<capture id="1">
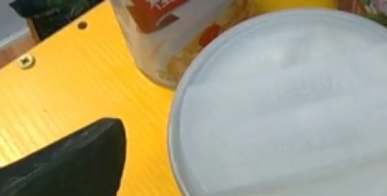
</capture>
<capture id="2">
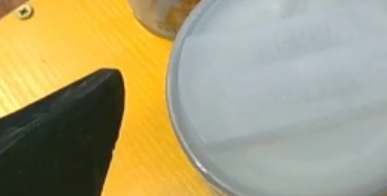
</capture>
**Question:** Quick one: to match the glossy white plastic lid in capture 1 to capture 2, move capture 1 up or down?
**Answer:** up

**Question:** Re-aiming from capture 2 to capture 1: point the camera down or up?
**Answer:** up

